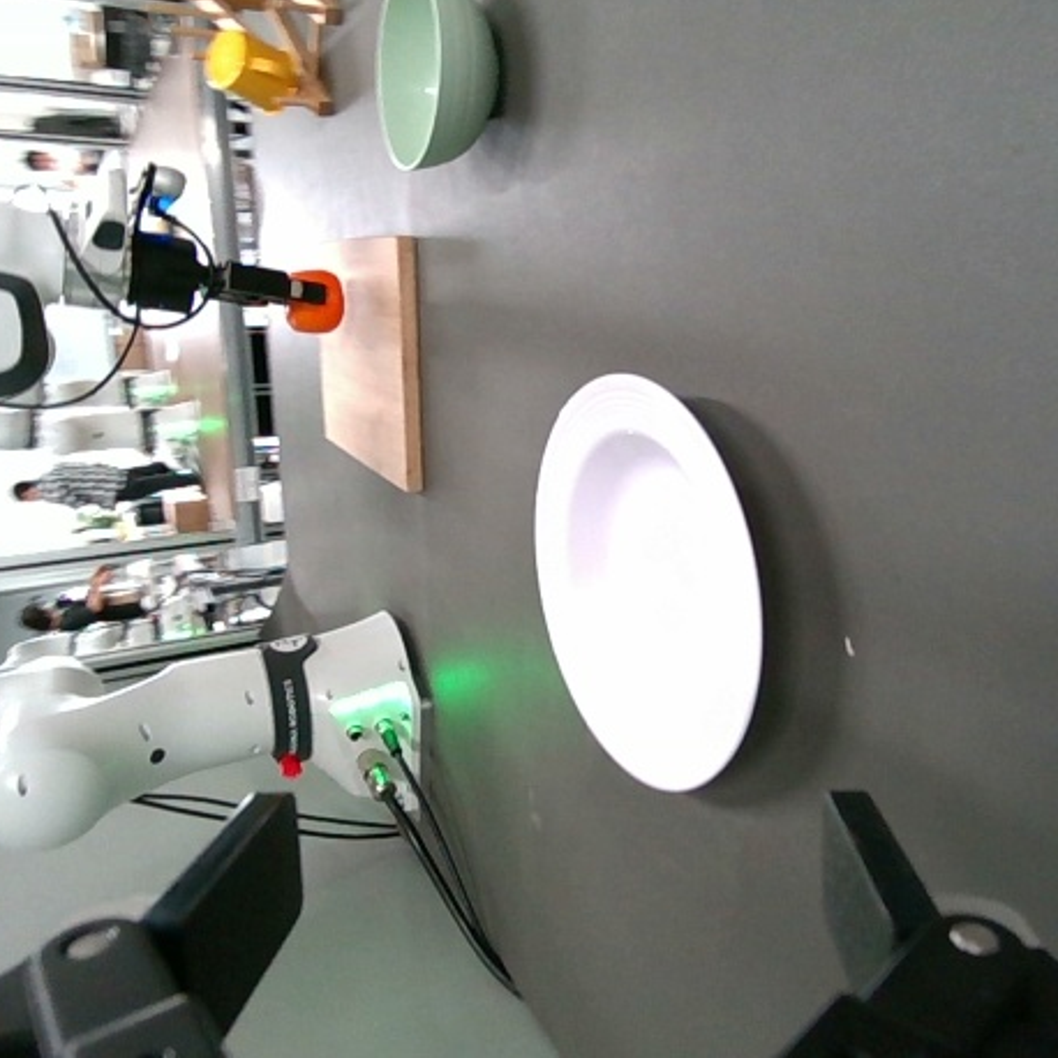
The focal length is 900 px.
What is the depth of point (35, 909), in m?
0.887
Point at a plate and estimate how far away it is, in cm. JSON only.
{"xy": [645, 555], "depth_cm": 50.8}
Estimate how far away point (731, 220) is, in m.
0.422
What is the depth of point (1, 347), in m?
0.673
